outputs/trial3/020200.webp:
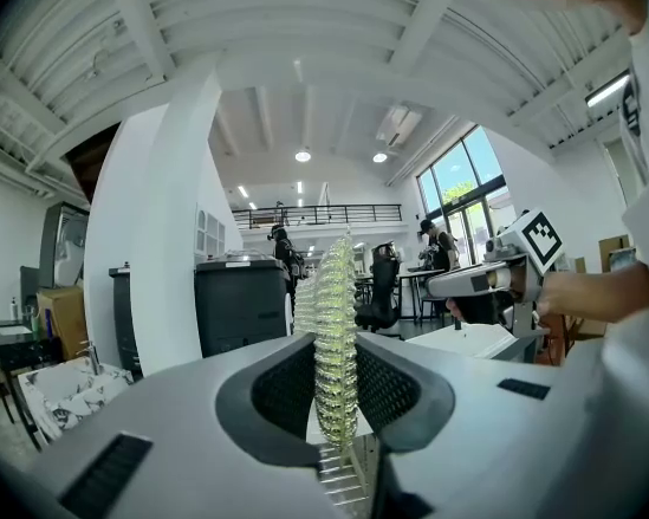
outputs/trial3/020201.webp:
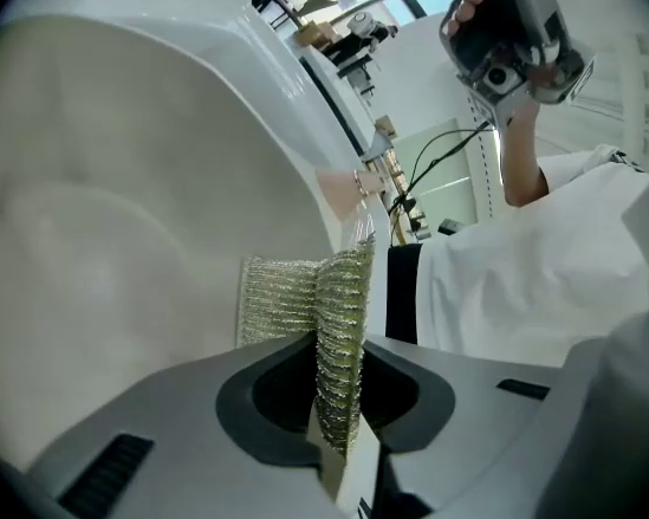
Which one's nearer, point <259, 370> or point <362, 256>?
point <259, 370>

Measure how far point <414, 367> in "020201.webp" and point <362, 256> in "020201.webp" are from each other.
0.06 m

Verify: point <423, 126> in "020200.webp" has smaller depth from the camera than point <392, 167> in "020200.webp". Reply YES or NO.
YES

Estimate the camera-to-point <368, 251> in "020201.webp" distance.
0.09 m

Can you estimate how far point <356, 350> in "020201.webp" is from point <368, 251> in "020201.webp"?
0.05 m

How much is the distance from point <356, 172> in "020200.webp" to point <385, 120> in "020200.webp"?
2.34 m

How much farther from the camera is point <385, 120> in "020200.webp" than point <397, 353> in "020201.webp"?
4.01 m

